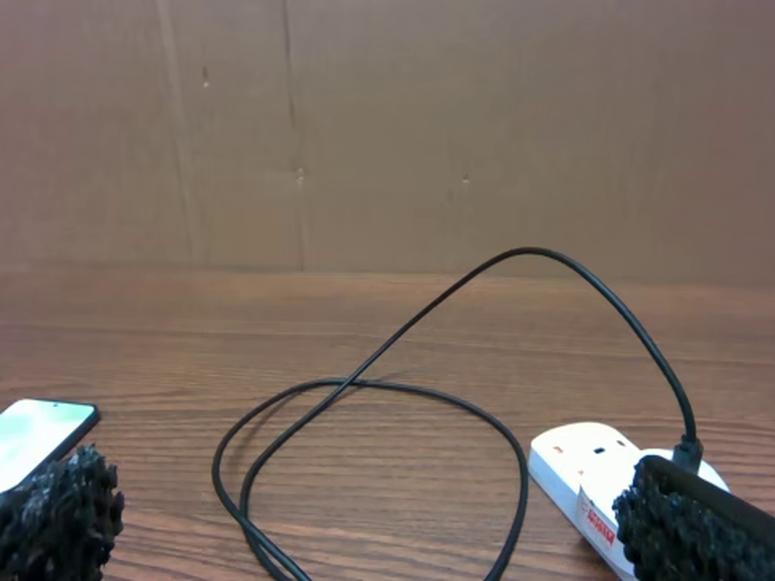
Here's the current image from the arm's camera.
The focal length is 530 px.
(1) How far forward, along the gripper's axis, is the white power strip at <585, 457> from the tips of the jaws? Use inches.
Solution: roughly 6.9 in
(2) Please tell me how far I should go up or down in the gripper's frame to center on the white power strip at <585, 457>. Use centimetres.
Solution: down by 15.4 cm
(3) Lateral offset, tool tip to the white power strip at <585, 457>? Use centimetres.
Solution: right by 12.5 cm
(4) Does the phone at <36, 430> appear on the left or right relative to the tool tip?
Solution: left
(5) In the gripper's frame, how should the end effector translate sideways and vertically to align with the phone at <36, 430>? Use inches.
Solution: left by 9.8 in, then down by 7.0 in
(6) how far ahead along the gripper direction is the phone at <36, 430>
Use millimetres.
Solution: roughly 227 mm
